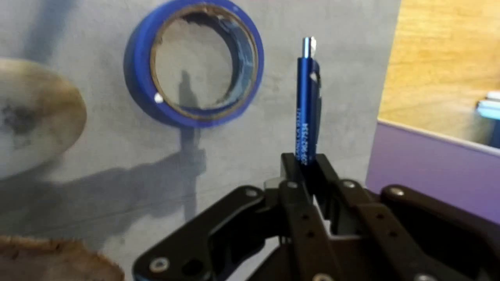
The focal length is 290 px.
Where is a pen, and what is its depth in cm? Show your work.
Pixel: (303, 97)
Edge pixels: (307, 165), (311, 37)
Apparent size = sqrt((311 - 307)^2 + (165 - 37)^2) = 128 px
Actual size: about 6.6 cm
Distance = focal length * actual size / apparent size = 290 * 6.6 / 128 = 15.0 cm
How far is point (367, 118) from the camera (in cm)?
35.0
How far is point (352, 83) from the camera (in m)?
0.321
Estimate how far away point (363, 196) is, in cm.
11.8
